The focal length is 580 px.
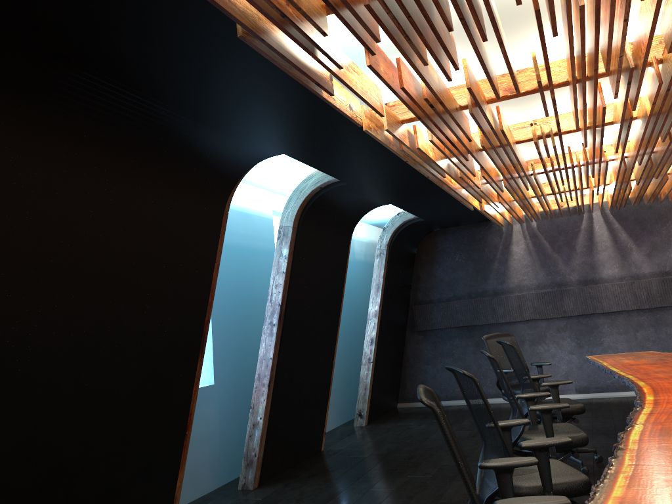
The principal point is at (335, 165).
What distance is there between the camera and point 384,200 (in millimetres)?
7452

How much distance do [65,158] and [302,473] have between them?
4.66m

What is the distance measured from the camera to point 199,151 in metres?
4.51

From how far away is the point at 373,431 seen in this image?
839cm

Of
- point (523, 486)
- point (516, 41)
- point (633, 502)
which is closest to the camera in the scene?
point (633, 502)

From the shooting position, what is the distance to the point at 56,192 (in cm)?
355

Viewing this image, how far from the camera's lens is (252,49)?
3.15m

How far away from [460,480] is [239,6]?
498 cm

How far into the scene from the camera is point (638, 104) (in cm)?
525

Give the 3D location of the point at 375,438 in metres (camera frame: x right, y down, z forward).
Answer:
(0.54, 3.74, 7.91)

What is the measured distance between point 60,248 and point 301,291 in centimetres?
345

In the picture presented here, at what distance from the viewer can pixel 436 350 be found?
10.3 metres

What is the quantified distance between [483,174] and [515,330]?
4.85 metres

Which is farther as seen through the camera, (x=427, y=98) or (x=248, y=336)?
(x=248, y=336)

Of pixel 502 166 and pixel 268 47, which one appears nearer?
pixel 268 47

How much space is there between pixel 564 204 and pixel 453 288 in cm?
243

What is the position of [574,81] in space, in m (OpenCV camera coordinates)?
(1.55, -0.55, 3.74)

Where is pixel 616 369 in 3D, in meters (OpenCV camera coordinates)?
(2.90, 2.10, 5.94)

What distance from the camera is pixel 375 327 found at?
9170 mm

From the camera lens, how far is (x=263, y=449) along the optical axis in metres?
6.10

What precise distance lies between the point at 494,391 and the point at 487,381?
0.18 metres

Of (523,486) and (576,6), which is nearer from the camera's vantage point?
(576,6)

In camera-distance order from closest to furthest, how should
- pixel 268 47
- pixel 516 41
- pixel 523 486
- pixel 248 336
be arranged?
1. pixel 268 47
2. pixel 523 486
3. pixel 516 41
4. pixel 248 336
